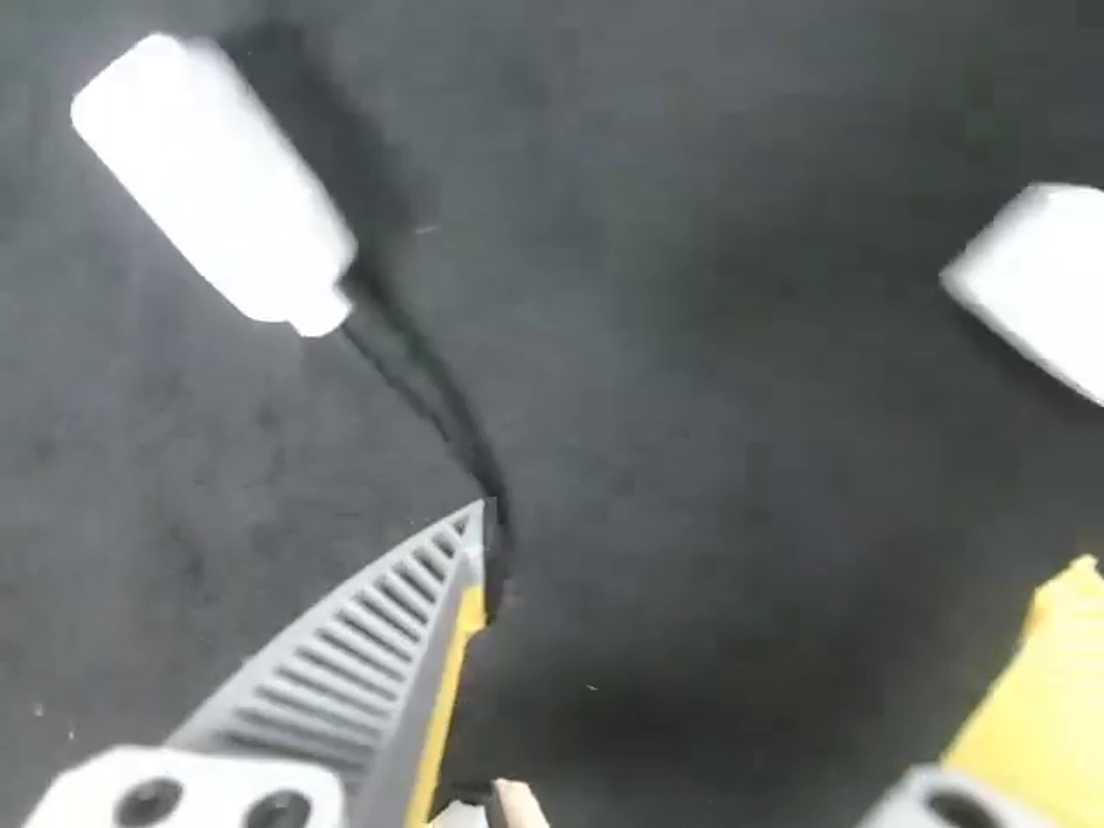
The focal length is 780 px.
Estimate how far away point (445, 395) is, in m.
0.186
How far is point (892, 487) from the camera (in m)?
0.198
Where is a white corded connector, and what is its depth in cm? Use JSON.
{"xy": [169, 116], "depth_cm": 13.5}
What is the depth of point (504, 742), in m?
0.228
